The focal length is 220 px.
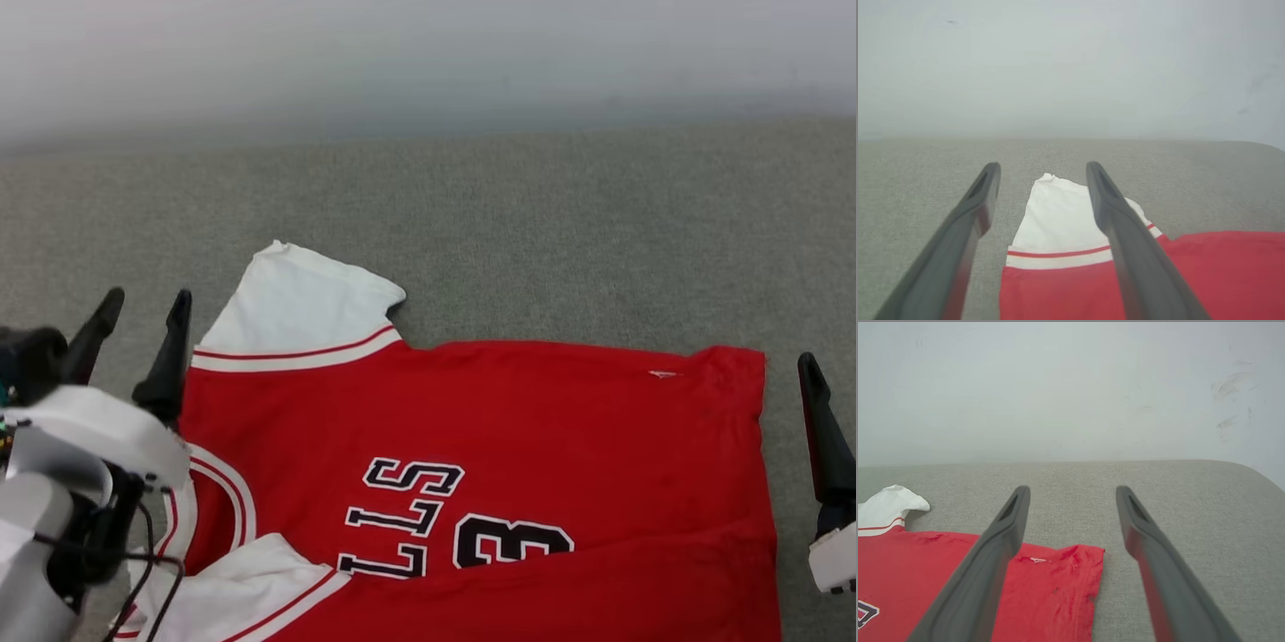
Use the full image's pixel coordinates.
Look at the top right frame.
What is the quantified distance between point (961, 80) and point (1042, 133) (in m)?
0.234

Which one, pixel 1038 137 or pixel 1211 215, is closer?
pixel 1211 215

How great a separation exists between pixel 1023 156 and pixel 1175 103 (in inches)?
19.03

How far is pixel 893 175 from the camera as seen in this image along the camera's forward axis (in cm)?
27.9

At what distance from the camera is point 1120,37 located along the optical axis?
48.3cm

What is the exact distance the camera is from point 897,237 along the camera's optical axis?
0.213 meters

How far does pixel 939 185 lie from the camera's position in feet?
0.917

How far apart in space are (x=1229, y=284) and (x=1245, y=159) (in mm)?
338

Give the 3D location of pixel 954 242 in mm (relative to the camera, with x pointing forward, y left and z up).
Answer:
(64, 35, -25)

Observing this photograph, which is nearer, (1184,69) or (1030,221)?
(1030,221)

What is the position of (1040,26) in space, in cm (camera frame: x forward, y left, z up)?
(42.9, 6.2, 27.0)

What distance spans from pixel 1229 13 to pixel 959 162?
2.188ft

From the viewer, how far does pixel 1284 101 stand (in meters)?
0.738

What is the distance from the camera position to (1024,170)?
0.333 meters

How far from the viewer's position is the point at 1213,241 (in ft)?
0.935

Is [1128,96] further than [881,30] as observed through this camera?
Yes

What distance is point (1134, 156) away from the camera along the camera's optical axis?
1.373 ft
